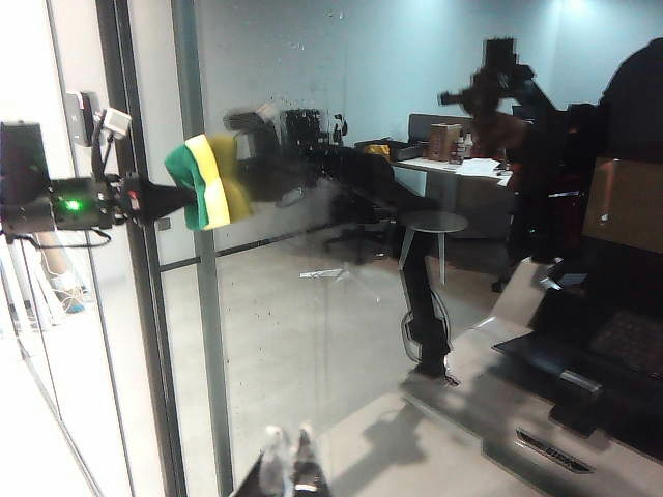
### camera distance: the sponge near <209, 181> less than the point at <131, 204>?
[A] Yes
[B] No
B

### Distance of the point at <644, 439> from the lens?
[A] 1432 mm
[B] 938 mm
B

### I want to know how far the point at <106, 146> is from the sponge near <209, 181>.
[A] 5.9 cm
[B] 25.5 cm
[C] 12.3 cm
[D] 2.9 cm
C

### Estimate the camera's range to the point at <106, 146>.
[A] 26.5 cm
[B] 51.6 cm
B

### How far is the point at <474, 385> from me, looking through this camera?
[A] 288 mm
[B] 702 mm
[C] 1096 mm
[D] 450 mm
C

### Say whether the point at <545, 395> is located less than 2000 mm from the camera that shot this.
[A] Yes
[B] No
A

